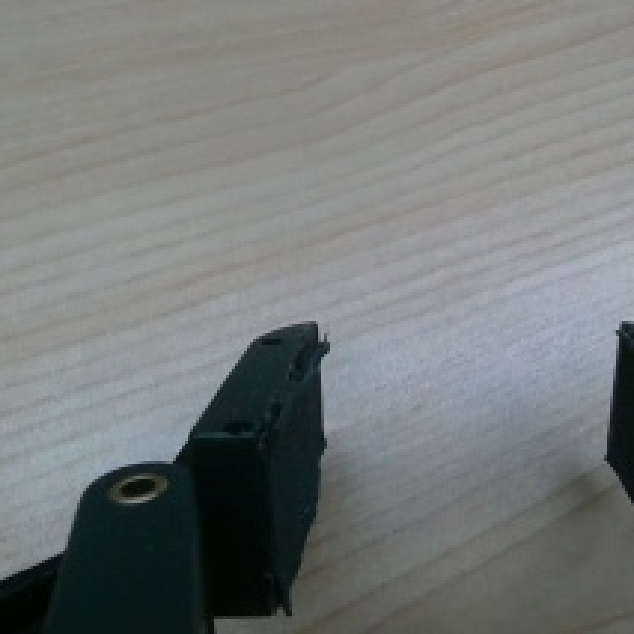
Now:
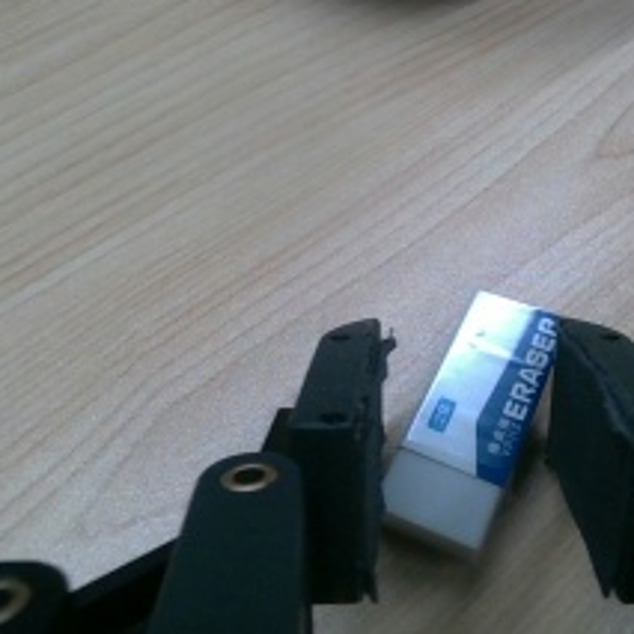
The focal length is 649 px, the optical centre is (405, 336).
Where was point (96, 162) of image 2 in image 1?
[607, 155]
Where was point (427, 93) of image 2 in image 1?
out of view
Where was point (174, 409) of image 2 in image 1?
out of view
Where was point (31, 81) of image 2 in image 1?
[529, 54]
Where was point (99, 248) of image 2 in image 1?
[622, 246]
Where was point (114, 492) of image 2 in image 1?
out of view
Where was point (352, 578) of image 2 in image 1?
on the gripper
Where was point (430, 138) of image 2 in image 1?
out of view
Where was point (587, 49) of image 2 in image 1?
out of view
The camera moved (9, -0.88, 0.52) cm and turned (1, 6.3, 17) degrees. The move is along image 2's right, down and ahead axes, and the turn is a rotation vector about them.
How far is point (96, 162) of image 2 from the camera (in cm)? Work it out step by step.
Match in image 1: (607, 155)
Lens distortion: small
Without the rotation = (607, 155) rotated by (-1, -6.3, -17) degrees = (474, 132)
Shift in x = 474 - 96 = 378 px
Pixels from centre = 474 - 405 = 69 px
Depth = (focal length * move right - pixels from centre * move ahead) / shift = (649 * 9 - 69 * 0.52) / 378 = (5841 - 35.88) / 378 = 5805.12 / 378 = 15.4 cm
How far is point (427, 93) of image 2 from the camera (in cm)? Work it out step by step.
Match in image 1: out of view, so can't triangulate
Depth by eye: about 16.2 cm
